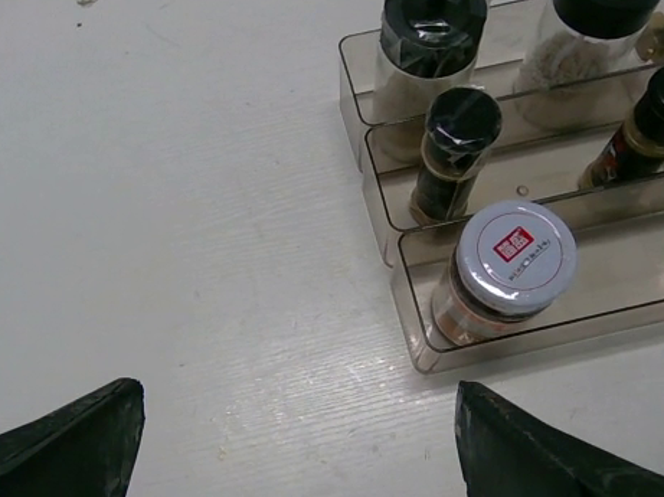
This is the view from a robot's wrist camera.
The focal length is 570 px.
Estimate the left/right move needed to align the gripper with the dark-lidded jar at column 463, row 118. Measure in cm. right 8.5 cm
camera to the black cap at column 434, row 18 distance pls
Measure in cm. around 32.6 cm
Left/right offset of the black cap at column 434, row 18 with respect to the end effector? Measure in cm. right 7.2 cm
How far is it, along the gripper's heading, from the fingertips to the dark-lidded jar at column 463, row 118? Measure in cm. around 20.7 cm
